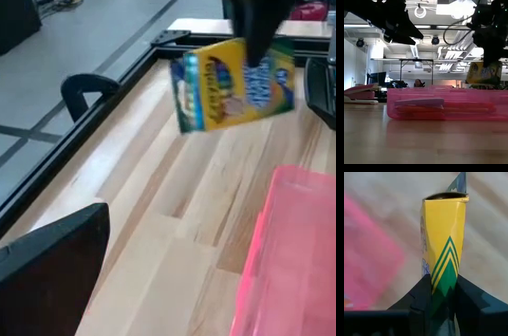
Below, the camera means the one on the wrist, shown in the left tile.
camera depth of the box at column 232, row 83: 26.5 centimeters.
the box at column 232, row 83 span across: 6.3 centimeters.
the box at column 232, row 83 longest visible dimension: 10.1 centimeters.
